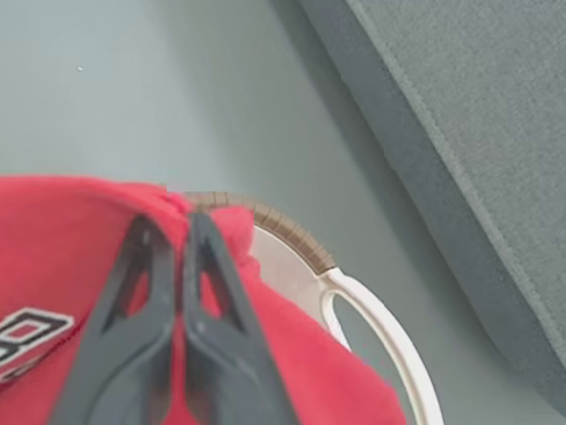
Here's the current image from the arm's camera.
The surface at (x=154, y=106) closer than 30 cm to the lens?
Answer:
no
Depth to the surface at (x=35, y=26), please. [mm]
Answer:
It's 500 mm away.
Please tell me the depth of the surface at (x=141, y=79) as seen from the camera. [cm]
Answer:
Looks like 52.6 cm.
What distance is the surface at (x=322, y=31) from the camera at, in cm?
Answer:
The depth is 54.6 cm.
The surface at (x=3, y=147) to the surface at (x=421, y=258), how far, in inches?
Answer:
Just about 13.7 in.
